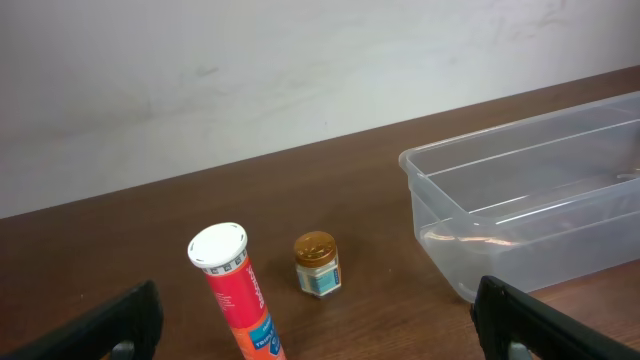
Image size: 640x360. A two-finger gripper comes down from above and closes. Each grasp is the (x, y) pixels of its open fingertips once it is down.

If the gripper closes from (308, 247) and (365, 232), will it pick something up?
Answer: No

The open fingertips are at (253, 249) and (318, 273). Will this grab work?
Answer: No

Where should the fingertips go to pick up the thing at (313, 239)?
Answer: [[286, 276], [349, 260]]

